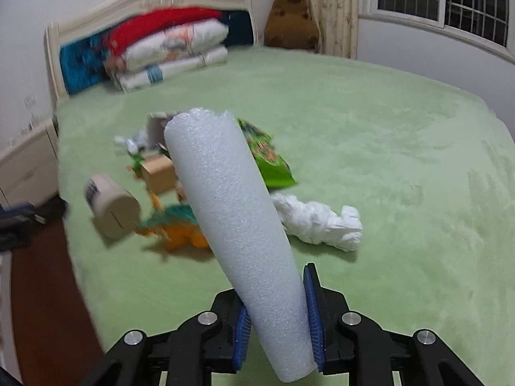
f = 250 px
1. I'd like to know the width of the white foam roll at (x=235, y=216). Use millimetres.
That'd be about 28 millimetres.
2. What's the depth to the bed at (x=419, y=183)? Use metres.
About 0.281 metres from the camera.
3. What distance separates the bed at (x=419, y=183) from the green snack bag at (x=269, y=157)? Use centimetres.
Approximately 19.3 centimetres.
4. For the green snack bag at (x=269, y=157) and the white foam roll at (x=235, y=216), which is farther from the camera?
The green snack bag, it's more distant.
